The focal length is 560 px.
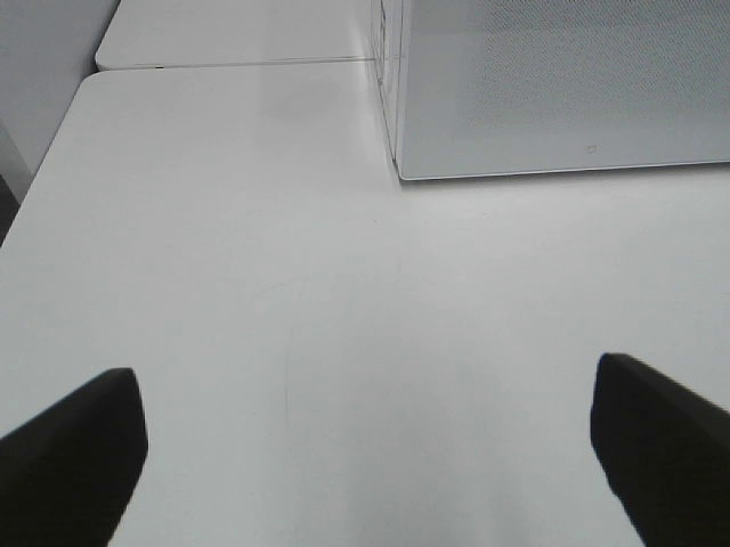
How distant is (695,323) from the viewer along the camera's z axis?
0.417 meters

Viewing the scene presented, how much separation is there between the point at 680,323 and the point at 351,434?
0.255 metres

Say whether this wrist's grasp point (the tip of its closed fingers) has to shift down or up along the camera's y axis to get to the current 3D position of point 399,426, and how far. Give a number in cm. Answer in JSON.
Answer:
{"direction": "down", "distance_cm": 8.4}

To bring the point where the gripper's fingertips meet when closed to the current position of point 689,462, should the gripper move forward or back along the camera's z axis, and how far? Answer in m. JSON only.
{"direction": "back", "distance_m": 0.031}

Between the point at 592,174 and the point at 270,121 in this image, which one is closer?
the point at 592,174

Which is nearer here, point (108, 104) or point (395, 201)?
point (395, 201)

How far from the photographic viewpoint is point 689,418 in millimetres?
90

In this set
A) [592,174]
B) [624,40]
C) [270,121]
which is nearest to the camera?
[624,40]

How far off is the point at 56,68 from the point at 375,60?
0.344 meters

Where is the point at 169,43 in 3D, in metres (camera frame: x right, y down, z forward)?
(-0.244, -0.259, 0.718)

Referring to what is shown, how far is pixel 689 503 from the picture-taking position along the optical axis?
0.295 feet

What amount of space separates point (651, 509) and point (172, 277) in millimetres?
411

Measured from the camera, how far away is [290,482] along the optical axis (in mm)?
342

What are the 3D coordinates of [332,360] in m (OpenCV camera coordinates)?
(-0.021, 0.080, 0.400)

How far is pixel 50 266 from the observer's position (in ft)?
1.533

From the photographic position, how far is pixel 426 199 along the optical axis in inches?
20.26

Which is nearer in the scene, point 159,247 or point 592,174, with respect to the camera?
point 159,247

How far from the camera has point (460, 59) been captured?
0.431 meters

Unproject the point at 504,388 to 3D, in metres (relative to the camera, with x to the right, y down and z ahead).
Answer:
(0.096, 0.095, 0.383)

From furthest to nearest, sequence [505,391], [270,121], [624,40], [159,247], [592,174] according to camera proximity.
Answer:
[270,121] → [592,174] → [159,247] → [624,40] → [505,391]

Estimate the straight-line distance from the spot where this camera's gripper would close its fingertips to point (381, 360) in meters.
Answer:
0.283

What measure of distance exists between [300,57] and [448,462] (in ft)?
1.709

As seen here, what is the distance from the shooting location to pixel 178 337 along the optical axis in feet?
1.366

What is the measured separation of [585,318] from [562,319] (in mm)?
17

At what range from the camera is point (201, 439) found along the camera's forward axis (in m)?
0.362

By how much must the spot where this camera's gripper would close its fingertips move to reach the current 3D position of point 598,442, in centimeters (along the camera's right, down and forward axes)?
(5.0, 0.9, -0.1)

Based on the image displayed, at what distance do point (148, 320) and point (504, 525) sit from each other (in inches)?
11.15
